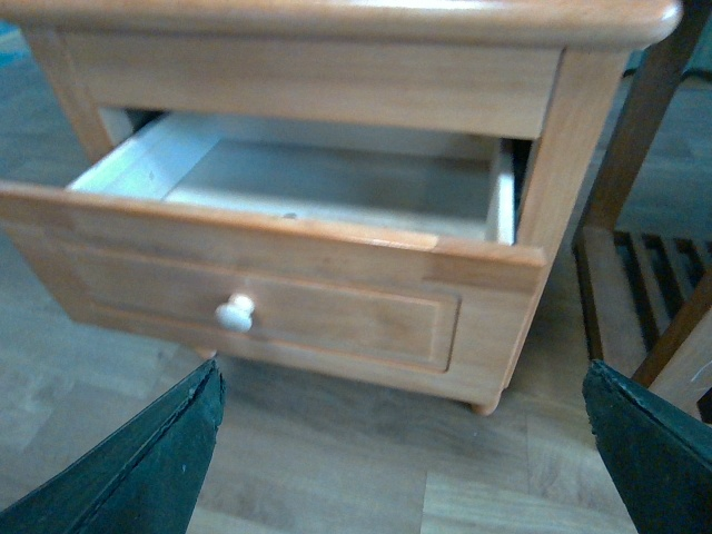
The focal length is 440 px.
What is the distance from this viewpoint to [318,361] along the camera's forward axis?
33.6 cm

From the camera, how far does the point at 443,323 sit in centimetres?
27.5

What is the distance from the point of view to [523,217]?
13.98 inches

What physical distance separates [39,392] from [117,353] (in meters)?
0.116

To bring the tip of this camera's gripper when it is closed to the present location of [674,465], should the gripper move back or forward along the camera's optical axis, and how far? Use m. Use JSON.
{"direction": "back", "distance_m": 0.026}

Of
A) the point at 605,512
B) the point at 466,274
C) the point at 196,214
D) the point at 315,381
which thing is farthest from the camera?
the point at 315,381

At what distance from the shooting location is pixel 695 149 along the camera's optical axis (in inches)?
41.76

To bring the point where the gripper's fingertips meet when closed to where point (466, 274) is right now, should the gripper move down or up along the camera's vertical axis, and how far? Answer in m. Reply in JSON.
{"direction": "up", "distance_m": 0.022}

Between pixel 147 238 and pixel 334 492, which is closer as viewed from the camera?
pixel 147 238

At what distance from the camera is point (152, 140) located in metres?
0.442

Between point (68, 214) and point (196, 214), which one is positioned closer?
point (196, 214)

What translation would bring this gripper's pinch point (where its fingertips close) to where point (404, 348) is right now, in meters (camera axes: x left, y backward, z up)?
(-0.024, -0.202, -0.029)

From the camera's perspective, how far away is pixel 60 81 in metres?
0.375

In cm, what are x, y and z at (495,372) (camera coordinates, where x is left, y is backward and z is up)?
(-9.2, -29.5, -6.7)

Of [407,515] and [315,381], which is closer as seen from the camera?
[407,515]

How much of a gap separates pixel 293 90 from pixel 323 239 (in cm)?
14.0

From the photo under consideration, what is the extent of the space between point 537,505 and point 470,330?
0.366 metres

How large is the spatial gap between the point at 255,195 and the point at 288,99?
0.519ft

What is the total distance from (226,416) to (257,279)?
396 millimetres

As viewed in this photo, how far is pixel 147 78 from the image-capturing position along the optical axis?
0.351 m

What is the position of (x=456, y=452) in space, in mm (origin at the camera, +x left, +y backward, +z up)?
(-127, -563, -230)

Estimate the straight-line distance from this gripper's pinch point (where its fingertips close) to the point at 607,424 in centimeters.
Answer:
4.6

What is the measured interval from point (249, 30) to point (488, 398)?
30.4 cm

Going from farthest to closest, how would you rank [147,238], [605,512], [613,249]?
[613,249] > [605,512] > [147,238]

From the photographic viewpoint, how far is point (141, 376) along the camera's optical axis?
26.33 inches

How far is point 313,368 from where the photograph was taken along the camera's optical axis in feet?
1.139

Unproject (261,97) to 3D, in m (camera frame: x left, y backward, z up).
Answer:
(0.072, -0.336, 0.134)
